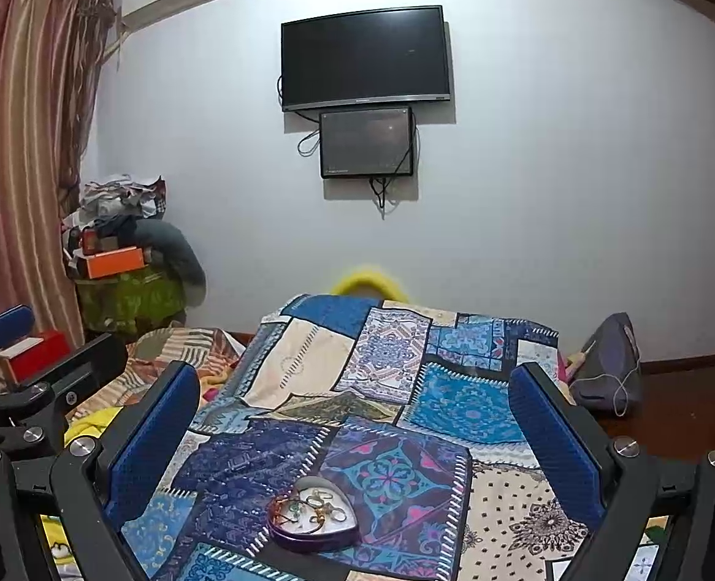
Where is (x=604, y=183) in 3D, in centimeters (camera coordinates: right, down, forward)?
(108.9, -44.7, 136.0)

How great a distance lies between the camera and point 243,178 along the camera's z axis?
5.651 feet

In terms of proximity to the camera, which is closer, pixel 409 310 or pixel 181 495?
pixel 181 495

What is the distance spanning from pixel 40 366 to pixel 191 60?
1656 mm

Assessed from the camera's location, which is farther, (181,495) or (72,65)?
(72,65)

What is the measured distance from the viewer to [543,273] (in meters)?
1.540

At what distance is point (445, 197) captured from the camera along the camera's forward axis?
1548 mm

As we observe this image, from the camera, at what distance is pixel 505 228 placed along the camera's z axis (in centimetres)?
152.5

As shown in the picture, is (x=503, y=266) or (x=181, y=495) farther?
(x=503, y=266)

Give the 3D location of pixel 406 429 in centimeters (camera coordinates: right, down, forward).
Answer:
(8.0, 22.5, 58.2)

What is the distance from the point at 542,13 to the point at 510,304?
1.348m

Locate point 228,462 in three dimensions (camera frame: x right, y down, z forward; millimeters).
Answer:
(-179, 245, 473)

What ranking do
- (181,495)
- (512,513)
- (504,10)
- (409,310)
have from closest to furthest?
(512,513) < (181,495) < (409,310) < (504,10)

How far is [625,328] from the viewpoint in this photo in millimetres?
1377

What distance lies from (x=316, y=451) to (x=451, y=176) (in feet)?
4.318

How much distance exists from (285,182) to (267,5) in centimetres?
93.9

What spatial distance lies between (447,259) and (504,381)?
878 millimetres

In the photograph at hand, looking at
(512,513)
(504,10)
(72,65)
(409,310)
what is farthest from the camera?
(72,65)

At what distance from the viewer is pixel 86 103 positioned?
167.4 cm

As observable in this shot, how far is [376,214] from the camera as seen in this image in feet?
5.374

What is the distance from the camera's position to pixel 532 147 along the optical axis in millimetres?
1398

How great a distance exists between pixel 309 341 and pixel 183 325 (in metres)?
1.425

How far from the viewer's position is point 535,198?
1458 mm
